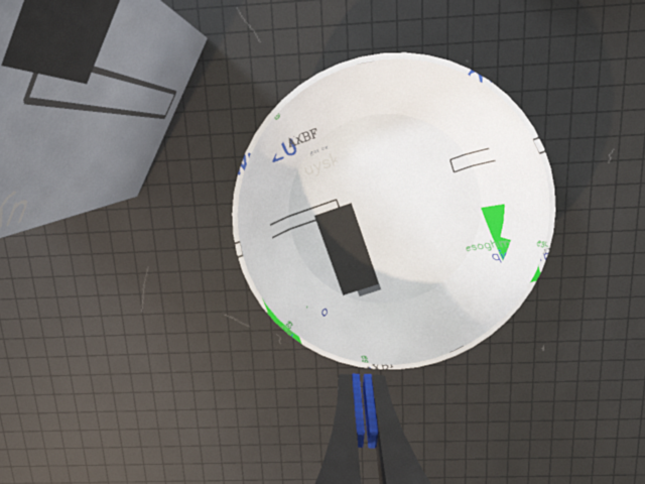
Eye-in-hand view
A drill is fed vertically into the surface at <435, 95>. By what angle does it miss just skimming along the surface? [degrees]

around 41°

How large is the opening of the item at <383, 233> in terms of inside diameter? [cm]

around 10.0 cm

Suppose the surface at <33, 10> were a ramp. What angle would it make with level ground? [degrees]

around 90°

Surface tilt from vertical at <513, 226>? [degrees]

around 39°

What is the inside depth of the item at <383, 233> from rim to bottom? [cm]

around 2.1 cm

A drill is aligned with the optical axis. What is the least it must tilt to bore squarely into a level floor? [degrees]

around 12°

